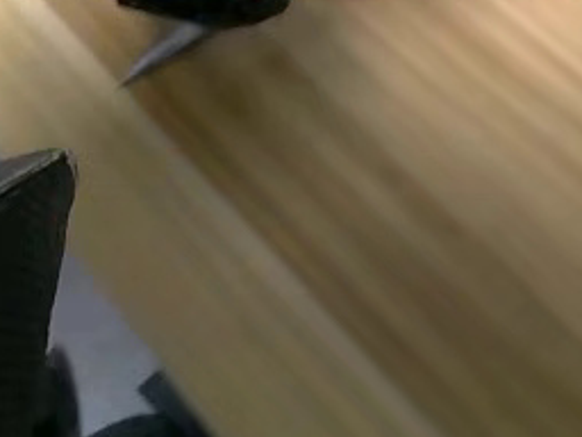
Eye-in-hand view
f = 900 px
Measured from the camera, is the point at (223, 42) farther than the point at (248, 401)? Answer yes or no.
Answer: yes
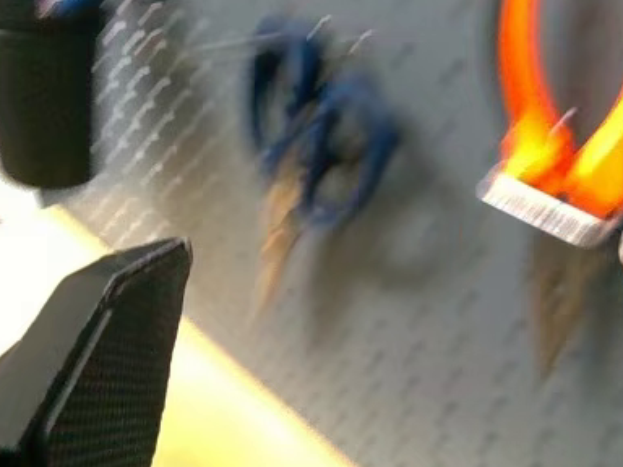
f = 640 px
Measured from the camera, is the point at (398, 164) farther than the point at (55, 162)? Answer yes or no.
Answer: no
